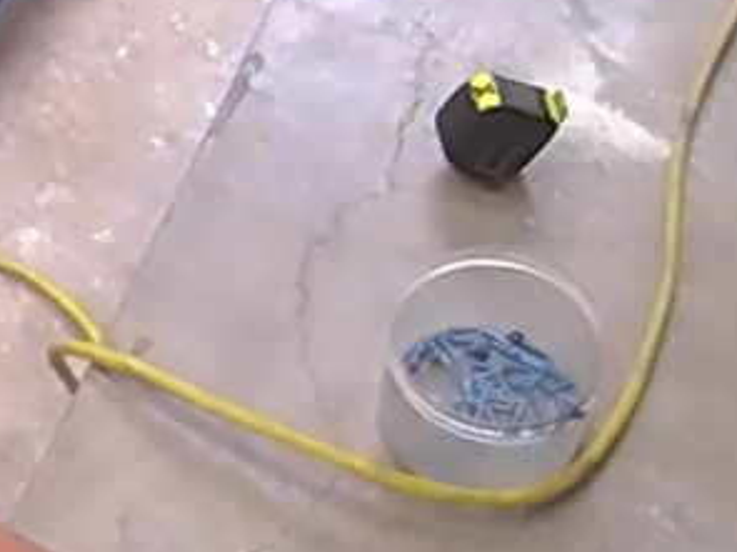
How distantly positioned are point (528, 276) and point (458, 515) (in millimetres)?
126

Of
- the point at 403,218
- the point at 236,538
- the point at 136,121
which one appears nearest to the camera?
the point at 236,538

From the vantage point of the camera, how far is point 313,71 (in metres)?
0.909

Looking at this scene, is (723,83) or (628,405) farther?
(723,83)

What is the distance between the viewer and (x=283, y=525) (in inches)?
27.88

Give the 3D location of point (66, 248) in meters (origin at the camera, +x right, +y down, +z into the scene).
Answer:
(-0.246, -0.022, 1.161)

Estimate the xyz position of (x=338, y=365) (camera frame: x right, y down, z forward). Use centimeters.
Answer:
(-1.6, 4.8, 76.8)

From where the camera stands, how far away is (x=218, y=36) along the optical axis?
4.345ft

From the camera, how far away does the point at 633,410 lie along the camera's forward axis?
75.9cm

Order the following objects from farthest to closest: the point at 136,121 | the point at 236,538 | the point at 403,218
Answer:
the point at 136,121 > the point at 403,218 > the point at 236,538

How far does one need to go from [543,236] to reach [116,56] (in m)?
0.613

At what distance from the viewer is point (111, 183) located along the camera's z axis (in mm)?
1195

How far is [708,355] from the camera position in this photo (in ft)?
2.556

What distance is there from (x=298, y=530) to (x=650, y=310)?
9.23 inches

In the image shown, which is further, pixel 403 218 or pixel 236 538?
pixel 403 218

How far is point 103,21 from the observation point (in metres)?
1.339

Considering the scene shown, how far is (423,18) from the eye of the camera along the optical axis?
946 mm

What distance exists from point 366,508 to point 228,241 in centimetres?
18.6

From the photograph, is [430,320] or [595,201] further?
[595,201]

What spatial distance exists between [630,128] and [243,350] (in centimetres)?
28.6

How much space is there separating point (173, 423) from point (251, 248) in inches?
4.96

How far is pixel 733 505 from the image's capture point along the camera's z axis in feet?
2.389

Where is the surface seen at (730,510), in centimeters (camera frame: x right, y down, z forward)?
(18.2, 11.8, 72.6)
